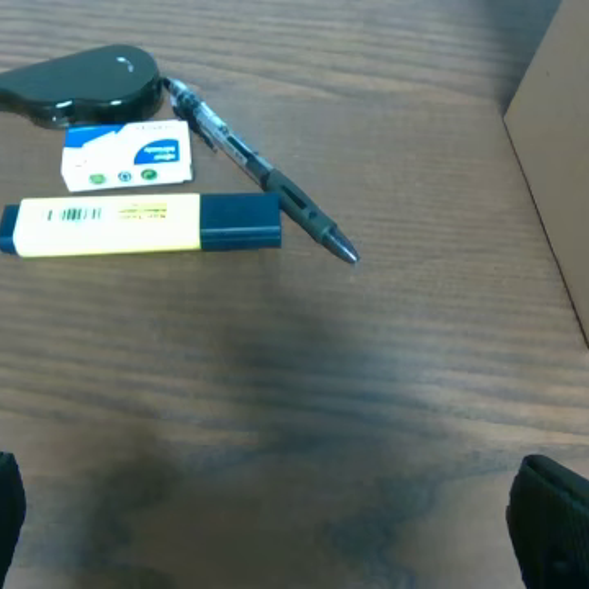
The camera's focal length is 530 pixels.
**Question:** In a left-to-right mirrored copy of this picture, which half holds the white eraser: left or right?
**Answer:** right

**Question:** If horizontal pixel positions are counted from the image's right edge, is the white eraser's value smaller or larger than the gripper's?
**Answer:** larger

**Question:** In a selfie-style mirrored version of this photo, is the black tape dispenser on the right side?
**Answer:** yes

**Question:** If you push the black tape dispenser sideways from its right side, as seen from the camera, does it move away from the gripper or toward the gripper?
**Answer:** away from the gripper

